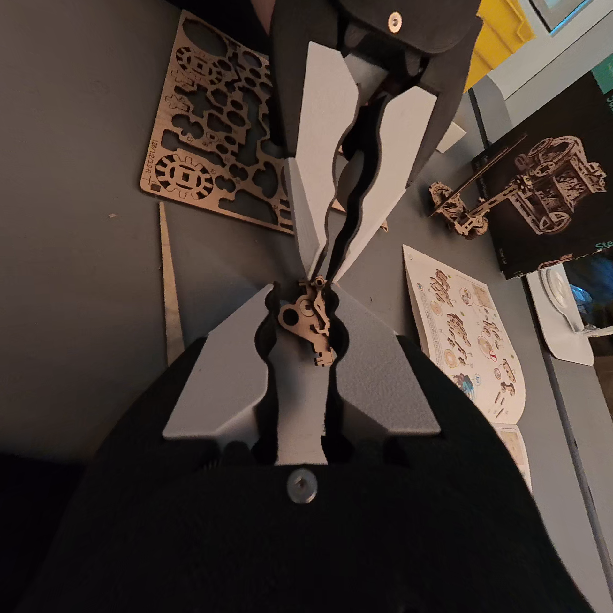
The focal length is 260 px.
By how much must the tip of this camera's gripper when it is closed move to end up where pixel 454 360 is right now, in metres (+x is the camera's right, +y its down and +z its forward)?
(0.121, 0.057, 0.054)

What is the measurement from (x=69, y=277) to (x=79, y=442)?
6.8 centimetres

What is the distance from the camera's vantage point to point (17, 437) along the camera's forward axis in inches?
3.62

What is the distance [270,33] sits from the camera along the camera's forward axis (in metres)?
0.099

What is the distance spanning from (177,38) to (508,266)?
40.1 centimetres

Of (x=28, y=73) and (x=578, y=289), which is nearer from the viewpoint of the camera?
(x=28, y=73)

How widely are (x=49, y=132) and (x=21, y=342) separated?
0.103 m

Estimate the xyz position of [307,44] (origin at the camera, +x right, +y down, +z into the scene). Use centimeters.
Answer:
(0.1, -10.3, 10.1)

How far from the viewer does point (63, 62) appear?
138 millimetres

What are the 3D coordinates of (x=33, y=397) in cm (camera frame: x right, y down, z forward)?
(-10.3, 3.4, 9.7)

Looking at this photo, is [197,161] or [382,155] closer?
[382,155]

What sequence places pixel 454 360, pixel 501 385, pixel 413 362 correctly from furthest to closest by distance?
pixel 501 385 → pixel 454 360 → pixel 413 362

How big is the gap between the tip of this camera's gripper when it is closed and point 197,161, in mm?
100

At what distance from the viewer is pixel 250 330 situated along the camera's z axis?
0.097 metres

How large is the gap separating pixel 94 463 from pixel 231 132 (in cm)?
19.9

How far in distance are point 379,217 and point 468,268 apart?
0.213 metres

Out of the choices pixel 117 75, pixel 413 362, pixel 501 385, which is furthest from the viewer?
pixel 501 385

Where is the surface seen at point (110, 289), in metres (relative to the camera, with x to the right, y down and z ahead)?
(-0.091, -0.008, 0.119)

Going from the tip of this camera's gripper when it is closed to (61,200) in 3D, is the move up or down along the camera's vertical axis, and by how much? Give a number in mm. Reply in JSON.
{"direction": "up", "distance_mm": 36}

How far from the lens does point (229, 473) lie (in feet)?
0.171

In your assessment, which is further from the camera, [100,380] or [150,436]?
[100,380]

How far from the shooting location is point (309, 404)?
0.497 feet

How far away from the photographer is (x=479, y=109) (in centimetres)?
48.8

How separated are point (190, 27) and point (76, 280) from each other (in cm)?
20.9

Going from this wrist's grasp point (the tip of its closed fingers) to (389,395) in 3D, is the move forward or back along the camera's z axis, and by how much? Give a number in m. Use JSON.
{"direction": "back", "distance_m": 0.081}

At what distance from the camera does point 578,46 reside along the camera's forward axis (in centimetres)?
218.7

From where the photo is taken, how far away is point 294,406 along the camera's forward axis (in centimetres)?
14.7
